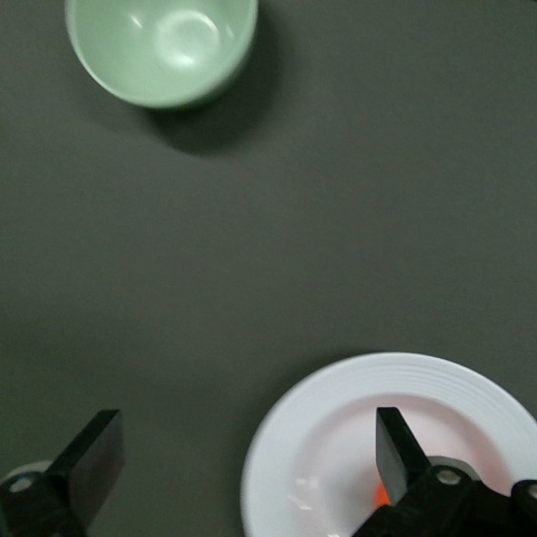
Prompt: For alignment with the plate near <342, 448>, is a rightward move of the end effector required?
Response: yep

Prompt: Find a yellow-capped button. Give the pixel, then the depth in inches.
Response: not in the image

